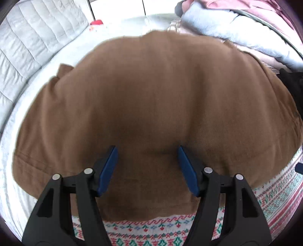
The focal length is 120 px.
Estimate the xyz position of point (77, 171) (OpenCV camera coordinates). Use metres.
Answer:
(-0.086, 0.063, 0.114)

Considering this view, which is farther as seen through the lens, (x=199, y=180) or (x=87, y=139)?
(x=87, y=139)

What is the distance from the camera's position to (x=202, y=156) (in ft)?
0.34

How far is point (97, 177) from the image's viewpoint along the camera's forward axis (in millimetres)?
67

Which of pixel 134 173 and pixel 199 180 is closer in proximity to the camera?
pixel 199 180

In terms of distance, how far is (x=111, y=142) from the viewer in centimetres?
12.0

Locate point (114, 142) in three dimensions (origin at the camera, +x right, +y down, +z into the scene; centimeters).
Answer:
(-3.5, 2.4, 12.0)

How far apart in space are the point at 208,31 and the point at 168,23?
436 mm

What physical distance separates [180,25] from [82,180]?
419 millimetres

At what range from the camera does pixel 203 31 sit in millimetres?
235

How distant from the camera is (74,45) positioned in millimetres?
583

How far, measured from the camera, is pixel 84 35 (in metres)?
0.73

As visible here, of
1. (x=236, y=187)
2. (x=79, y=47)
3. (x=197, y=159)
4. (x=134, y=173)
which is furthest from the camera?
(x=79, y=47)

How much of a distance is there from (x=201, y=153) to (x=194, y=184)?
1.80 inches

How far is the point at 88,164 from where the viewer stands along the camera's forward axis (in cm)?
11.6

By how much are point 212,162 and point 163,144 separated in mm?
55

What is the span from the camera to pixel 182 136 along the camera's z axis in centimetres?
11.3

